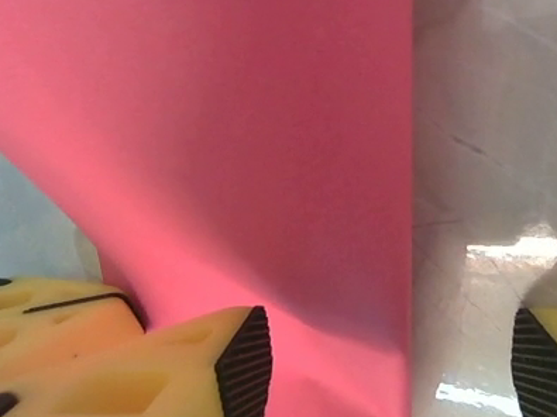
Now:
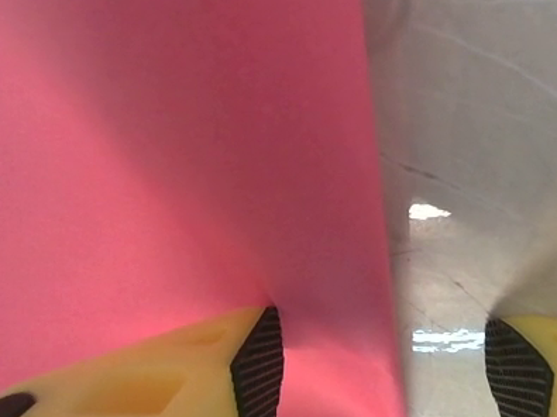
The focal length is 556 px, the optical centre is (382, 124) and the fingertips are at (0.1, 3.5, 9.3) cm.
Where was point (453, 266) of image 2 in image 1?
[491, 244]
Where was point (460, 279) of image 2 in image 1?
[496, 258]
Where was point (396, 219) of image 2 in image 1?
[442, 189]
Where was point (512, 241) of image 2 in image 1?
[549, 227]
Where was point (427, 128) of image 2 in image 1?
[479, 104]
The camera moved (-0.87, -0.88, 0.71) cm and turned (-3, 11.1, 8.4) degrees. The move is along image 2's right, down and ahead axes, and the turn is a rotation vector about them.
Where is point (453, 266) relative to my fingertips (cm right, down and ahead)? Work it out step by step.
Match in image 1: (491, 244)
Lens distortion: small
With the camera's turn undone = (491, 244) rotated by (3, -11.1, -8.4) degrees = (395, 203)
Shift in y = 203 - 266 = -63 px
Pixels from centre = 203 - 124 = 79 px
Depth = (focal length × move down - pixels from centre × move ahead) / shift = (556 × (-0.88) - 79 × 0.71) / (-63) = (-489.28 - 56.09) / (-63) = -545.37 / (-63) = 8.7 cm
Right of the camera = (x - centre x) × depth / focal length = (453 - 382) × 8.7 / 556 = 1.1 cm
Down from the camera = (y - centre y) × depth / focal length = (266 - 124) × 8.7 / 556 = 2.2 cm
From the fingertips = (right, down, depth) - fingertips = (1.1, 2.2, 8.7) - (0.1, 3.5, 9.3) = (1.0, -1.3, -0.6) cm
Between the fingers? maybe
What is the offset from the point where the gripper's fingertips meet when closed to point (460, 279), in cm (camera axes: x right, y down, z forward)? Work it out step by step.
Match in image 1: (496, 258)
Lens distortion: small
With the camera's turn undone = (496, 258) rotated by (3, -11.1, -8.4) degrees = (402, 215)
Shift in y = 215 - 279 = -64 px
Pixels from centre = 215 - 124 = 91 px
Depth = (focal length × move down - pixels from centre × move ahead) / shift = (556 × (-0.88) - 91 × 0.71) / (-64) = (-489.28 - 64.61) / (-64) = -553.89 / (-64) = 8.7 cm
Right of the camera = (x - centre x) × depth / focal length = (460 - 382) × 8.7 / 556 = 1.2 cm
Down from the camera = (y - centre y) × depth / focal length = (279 - 124) × 8.7 / 556 = 2.4 cm
From the fingertips = (right, down, depth) - fingertips = (1.2, 2.4, 8.7) - (0.1, 3.5, 9.3) = (1.1, -1.1, -0.6) cm
Between the fingers? maybe
